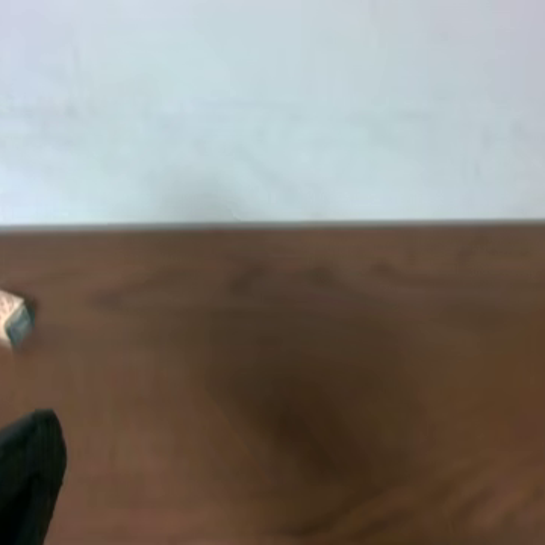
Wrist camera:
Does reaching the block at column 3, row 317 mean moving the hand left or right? To grasp the block at column 3, row 317, the jaws have to slide left.
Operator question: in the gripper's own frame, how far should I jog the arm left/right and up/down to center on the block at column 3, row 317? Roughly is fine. In gripper coordinates, pointing the fingers straight at the block at column 3, row 317 calls for a shift of 26 cm left and 14 cm down.
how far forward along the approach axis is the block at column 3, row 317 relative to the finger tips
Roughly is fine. Measured along the approach axis, the fingertips are short of the block at column 3, row 317 by 30 cm.
